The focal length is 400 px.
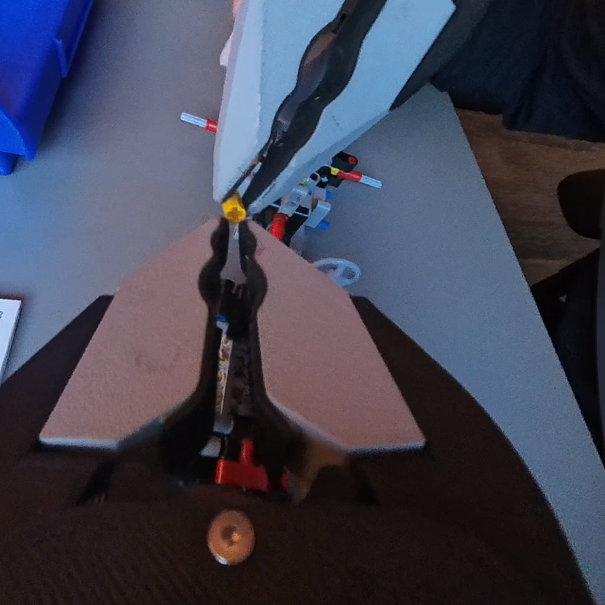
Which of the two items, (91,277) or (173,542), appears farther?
(91,277)

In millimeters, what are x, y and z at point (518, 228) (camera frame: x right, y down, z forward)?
(688, -258, 1442)

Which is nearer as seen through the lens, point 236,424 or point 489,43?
point 236,424

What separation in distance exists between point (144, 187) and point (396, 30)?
0.149 metres

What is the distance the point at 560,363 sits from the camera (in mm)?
310

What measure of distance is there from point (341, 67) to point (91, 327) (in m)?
0.118

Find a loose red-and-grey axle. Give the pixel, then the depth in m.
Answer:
(197, 122), 0.222 m

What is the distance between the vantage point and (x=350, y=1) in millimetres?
131

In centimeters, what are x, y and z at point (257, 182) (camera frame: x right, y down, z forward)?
(-1.7, -4.3, 13.7)

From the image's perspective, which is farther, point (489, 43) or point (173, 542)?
point (489, 43)

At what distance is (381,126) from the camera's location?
1.005 feet

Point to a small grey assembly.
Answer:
[313,204]

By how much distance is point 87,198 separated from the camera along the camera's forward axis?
0.646 feet

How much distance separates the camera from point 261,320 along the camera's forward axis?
0.294 ft

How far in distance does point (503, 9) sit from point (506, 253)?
0.178 meters

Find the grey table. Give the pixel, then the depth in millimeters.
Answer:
[120, 221], 200 millimeters

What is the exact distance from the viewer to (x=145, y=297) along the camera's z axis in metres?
0.090

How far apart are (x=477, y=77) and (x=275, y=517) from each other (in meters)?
0.375

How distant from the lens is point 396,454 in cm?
7.0

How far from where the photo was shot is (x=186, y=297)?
3.61 inches
